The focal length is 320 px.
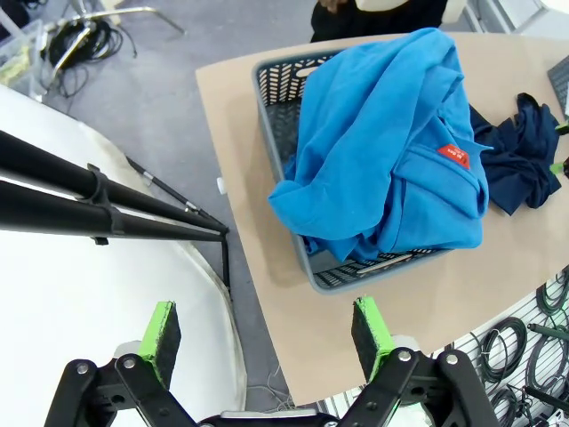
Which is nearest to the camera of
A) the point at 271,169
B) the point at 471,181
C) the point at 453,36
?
the point at 471,181

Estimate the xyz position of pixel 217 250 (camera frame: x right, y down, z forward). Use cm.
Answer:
(-28.3, 14.6, 135.2)

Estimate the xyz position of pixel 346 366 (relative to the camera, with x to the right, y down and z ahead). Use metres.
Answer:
(0.103, 0.247, 0.487)

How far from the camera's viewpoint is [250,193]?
0.49 metres

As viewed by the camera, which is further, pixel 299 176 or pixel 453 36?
pixel 453 36

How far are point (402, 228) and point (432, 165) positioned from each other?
0.08 metres

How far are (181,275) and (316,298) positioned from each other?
0.66m

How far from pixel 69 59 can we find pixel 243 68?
1.49 meters

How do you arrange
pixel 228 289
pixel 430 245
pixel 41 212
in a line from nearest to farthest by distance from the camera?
1. pixel 41 212
2. pixel 430 245
3. pixel 228 289

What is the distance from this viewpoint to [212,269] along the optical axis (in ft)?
4.27

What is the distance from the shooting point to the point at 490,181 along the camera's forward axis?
1.639 feet

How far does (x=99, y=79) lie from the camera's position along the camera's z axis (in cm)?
136.4

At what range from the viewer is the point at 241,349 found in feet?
4.17

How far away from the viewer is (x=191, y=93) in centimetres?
139.9

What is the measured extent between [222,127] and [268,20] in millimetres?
1283

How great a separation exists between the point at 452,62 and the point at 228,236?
113.3 centimetres

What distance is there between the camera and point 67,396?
70 mm

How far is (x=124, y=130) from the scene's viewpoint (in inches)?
53.63

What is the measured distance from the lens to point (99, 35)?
1.34 metres

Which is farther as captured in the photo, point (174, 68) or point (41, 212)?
point (174, 68)

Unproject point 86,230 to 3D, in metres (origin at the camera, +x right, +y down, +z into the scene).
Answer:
(-0.148, 0.011, 0.211)

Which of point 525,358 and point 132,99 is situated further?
point 132,99

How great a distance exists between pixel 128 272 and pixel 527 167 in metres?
0.93
